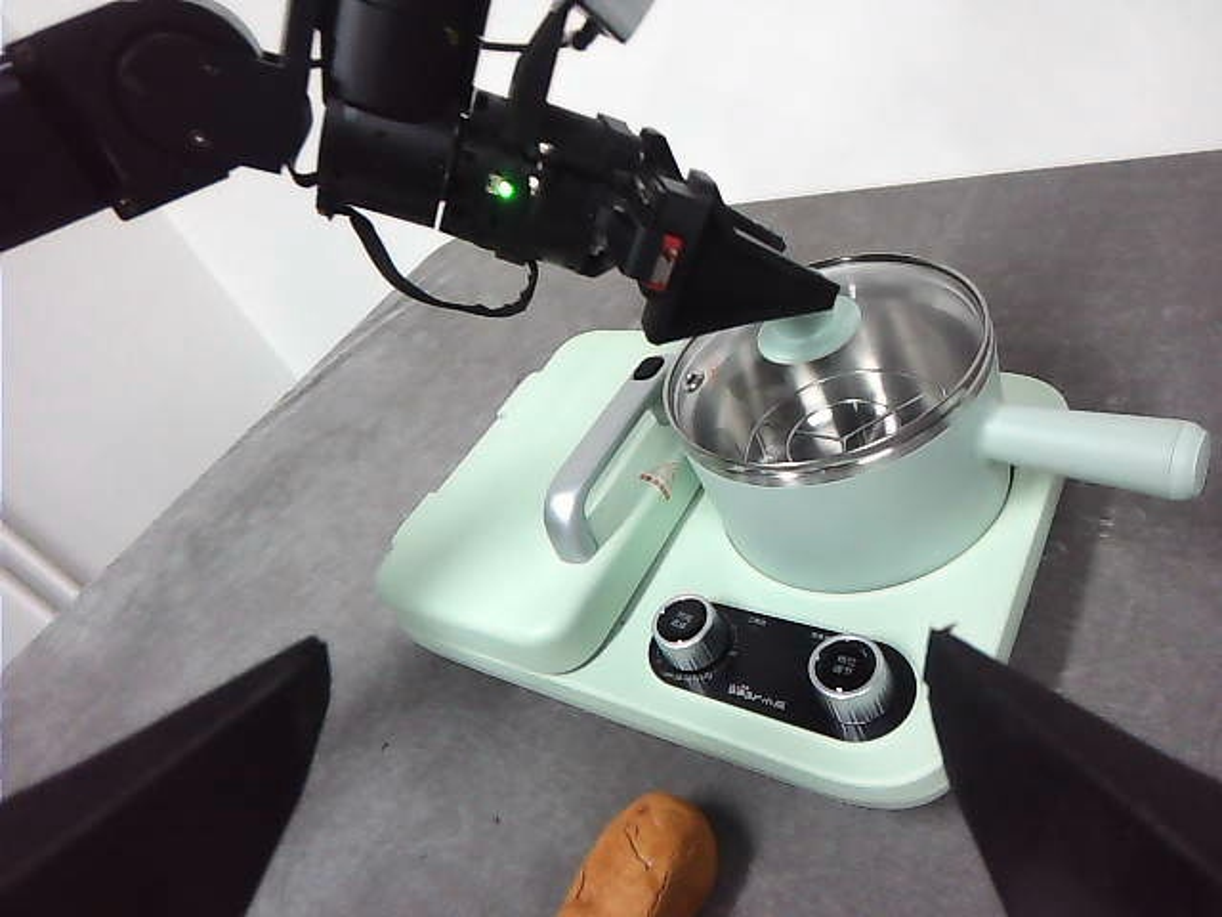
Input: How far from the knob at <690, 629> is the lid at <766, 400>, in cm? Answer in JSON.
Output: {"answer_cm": 12.9}
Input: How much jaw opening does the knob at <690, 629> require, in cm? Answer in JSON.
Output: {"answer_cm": 3.4}
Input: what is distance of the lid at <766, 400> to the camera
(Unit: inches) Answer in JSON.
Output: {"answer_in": 18.2}
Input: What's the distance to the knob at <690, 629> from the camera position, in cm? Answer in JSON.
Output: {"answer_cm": 42.4}
